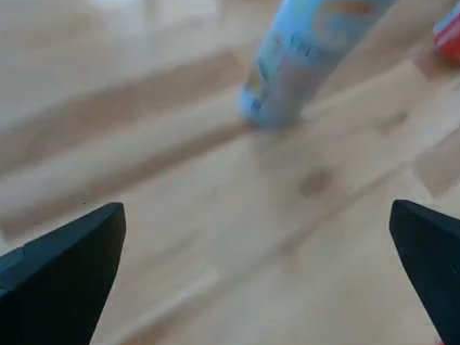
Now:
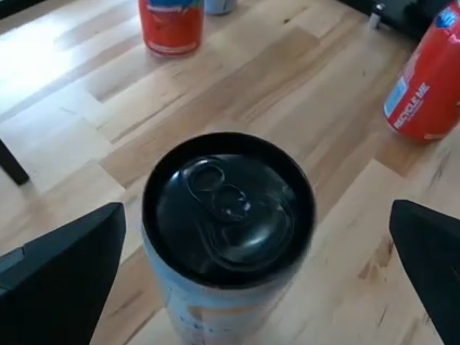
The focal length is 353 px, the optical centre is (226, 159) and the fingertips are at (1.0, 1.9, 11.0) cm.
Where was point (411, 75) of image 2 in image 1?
out of view
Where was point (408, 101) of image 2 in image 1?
[459, 21]
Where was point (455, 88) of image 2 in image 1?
out of view
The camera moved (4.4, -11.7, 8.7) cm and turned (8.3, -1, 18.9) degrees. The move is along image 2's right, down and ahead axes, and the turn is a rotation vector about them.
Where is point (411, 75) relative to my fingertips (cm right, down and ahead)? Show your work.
Match in image 1: out of view, so can't triangulate
Depth by eye ≈ 30.0 cm
Right of the camera ≈ 15.9 cm
Down from the camera ≈ -7.2 cm
From the fingertips = (right, down, depth) - fingertips = (15.9, -7.2, 30.0) - (1.0, 1.9, 11.0) = (14.9, -9.1, 19.0) cm
Between the fingers? no
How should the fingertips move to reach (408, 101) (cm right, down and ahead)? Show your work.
Match in image 1: (459, 21)
Lens distortion: small
Without the rotation = (459, 21) rotated by (-8.3, 1, -18.9) degrees = (407, 11)
Disparity in y = 11 - 101 = -90 px
Pixels from centre = 11 - 159 = -148 px
Depth = (focal length · move down - pixels from centre · move ahead) / disparity = (353 · (-11.7) - (-148) · 8.7) / (-90) = (-4130.1 - (-1287.6)) / (-90) = -2842.5 / (-90) = 31.6 cm
Right of the camera = (x - centre x) · depth / focal length = (408 - 226) · 31.6 / 353 = 16.3 cm
Down from the camera = (y - centre y) · depth / focal length = (101 - 159) · 31.6 / 353 = -5.2 cm
From the fingertips = (right, down, depth) - fingertips = (16.3, -5.2, 31.6) - (1.0, 1.9, 11.0) = (15.3, -7.1, 20.6) cm
Between the fingers? no
